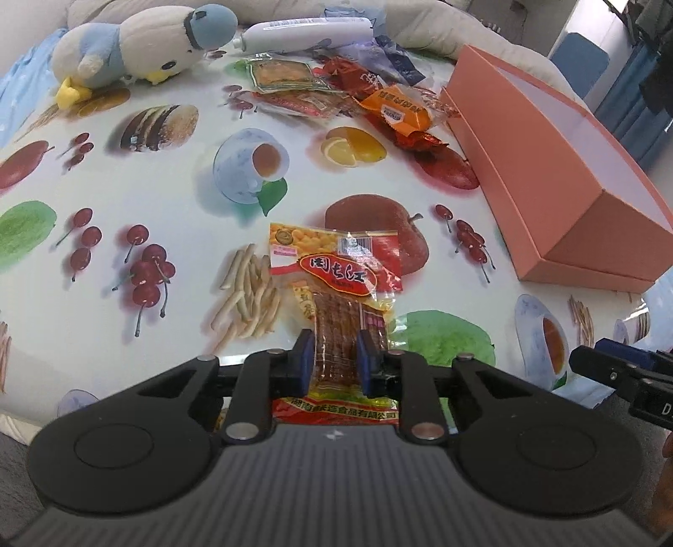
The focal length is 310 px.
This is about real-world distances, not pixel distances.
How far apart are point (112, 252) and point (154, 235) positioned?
0.114ft

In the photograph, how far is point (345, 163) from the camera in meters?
0.30

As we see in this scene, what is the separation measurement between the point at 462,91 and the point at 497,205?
0.646 feet

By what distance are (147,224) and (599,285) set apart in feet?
1.52

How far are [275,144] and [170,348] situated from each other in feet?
0.70

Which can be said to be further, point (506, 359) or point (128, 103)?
point (128, 103)

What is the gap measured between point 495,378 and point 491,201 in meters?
0.28

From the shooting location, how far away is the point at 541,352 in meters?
0.22

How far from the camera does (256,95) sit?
33.6cm

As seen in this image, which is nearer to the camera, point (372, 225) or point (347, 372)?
point (347, 372)

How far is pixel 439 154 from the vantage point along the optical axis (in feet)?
1.15

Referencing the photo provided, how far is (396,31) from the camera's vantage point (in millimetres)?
571

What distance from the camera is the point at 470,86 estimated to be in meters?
0.35

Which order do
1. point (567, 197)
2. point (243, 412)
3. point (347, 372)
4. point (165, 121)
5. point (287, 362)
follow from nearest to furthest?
point (243, 412) < point (287, 362) < point (347, 372) < point (567, 197) < point (165, 121)

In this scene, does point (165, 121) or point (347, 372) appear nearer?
point (347, 372)

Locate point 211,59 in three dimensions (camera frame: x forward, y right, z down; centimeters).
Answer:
(38.5, -19.4, -31.6)

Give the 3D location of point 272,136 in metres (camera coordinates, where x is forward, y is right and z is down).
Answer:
(0.297, -0.064, -0.129)

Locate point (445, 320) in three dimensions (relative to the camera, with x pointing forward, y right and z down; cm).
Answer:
(21.5, 7.9, 4.1)

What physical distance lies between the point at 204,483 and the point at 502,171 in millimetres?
350

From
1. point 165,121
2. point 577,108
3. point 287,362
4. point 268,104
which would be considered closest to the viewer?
point 287,362

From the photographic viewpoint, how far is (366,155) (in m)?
0.31

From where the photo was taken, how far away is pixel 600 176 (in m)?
0.40

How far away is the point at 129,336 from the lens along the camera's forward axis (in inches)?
6.04
